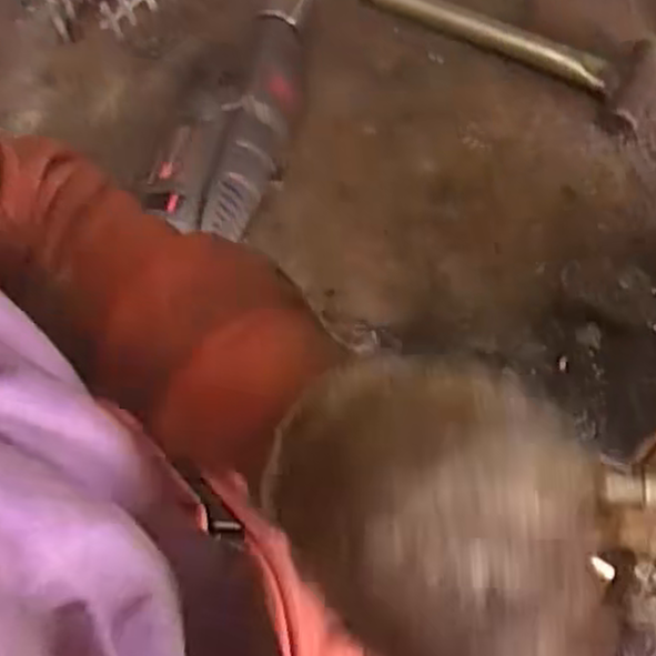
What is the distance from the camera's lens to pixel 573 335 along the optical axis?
560mm

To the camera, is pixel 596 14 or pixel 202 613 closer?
pixel 202 613

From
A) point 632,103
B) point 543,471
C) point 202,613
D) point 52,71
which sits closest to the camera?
point 543,471

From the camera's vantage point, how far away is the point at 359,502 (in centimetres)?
26.2

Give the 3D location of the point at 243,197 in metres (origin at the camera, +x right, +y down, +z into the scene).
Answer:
(-0.057, -0.089, 0.565)

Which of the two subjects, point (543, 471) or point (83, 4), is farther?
point (83, 4)

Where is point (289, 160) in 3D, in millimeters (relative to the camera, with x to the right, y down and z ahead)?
(-29, -125, 617)

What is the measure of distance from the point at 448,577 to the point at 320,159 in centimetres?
42.3

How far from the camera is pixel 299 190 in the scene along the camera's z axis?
2.018ft

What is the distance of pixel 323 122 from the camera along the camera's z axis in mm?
630

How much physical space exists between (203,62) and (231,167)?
0.104 meters

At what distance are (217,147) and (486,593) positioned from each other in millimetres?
399

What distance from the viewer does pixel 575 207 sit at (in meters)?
0.605

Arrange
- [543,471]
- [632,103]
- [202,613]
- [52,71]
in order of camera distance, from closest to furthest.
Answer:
[543,471]
[202,613]
[632,103]
[52,71]

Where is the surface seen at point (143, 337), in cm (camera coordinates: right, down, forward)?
(-7.5, 0.3, 34.9)

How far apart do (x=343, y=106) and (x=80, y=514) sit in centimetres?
44.9

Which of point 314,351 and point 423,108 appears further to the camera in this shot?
point 423,108

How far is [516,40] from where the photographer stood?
61.4 centimetres

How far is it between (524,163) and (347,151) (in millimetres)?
134

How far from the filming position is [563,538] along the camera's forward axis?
26.7 centimetres

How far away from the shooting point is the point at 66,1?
2.087 feet

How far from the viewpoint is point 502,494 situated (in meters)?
0.260

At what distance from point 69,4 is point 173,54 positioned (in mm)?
89
